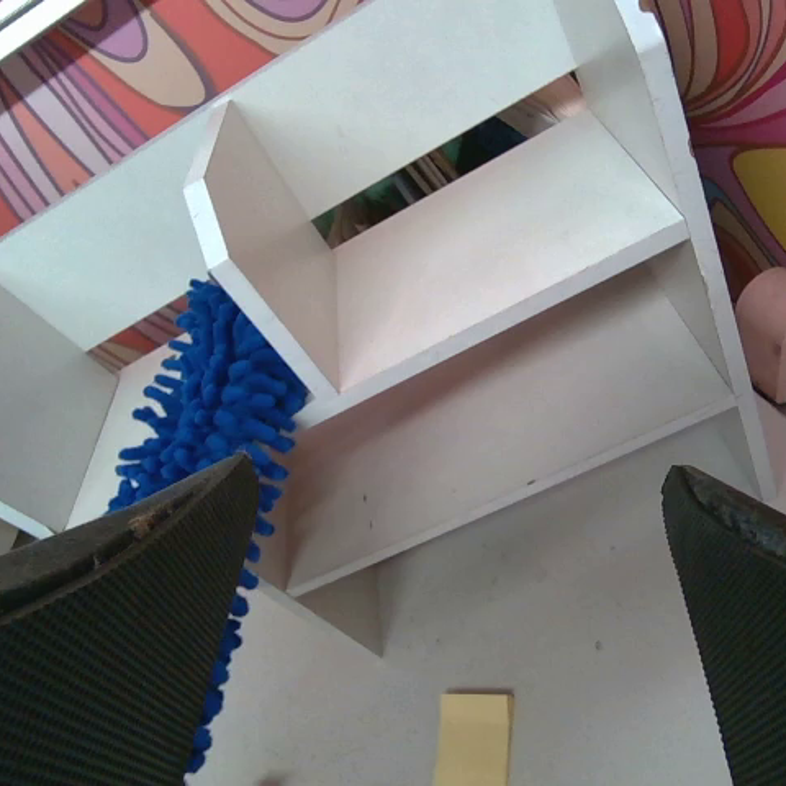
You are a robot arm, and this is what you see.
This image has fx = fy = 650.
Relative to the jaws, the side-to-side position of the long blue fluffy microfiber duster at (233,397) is 11.2 centimeters to the left.
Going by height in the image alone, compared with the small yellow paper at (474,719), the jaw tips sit higher.
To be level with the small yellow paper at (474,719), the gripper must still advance 3.1 centimeters.
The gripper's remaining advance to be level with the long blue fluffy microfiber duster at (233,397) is 11.8 centimeters.
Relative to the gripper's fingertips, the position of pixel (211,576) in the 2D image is lower.
